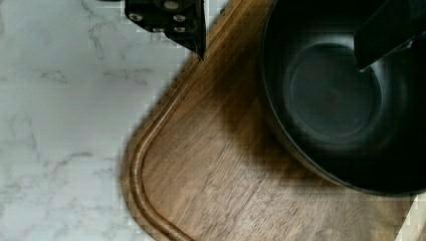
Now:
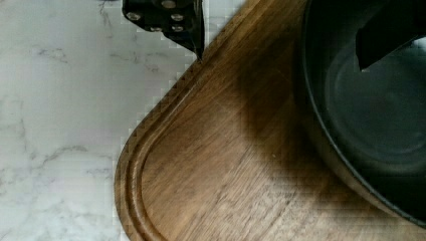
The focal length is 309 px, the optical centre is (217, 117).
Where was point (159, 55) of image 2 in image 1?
[146, 71]
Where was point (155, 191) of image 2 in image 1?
[154, 183]
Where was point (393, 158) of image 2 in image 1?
[338, 140]
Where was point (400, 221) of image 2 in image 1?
[346, 189]
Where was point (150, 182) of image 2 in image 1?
[149, 176]
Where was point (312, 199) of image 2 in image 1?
[278, 177]
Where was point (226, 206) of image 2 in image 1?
[212, 189]
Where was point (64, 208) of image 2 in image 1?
[77, 204]
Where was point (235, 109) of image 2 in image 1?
[214, 112]
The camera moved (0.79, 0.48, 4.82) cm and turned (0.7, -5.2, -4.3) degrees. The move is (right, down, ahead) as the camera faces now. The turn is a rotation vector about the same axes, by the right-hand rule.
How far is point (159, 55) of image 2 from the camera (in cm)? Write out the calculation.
In image 1: (146, 71)
Lens distortion: small
Without the rotation = (146, 71) rotated by (-0.7, 5.2, 4.3) degrees = (178, 71)
Disparity in x = 178 - 159 = 19 px
Pixels from centre = 178 - 217 = -39 px
Depth = (focal length × move right - pixels from centre × move ahead) / disparity = (309 × 0.79 - (-39) × 4.82) / 19 = (244.11 - (-187.98)) / 19 = 432.09 / 19 = 22.7 cm
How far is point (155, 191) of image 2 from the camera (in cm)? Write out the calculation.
In image 1: (154, 183)
Lens distortion: small
Without the rotation = (154, 183) rotated by (-0.7, 5.2, 4.3) degrees = (178, 182)
Disparity in x = 178 - 155 = 23 px
Pixels from centre = 178 - 217 = -39 px
Depth = (focal length × move right - pixels from centre × move ahead) / disparity = (309 × 0.79 - (-39) × 4.82) / 23 = (244.11 - (-187.98)) / 23 = 432.09 / 23 = 18.8 cm
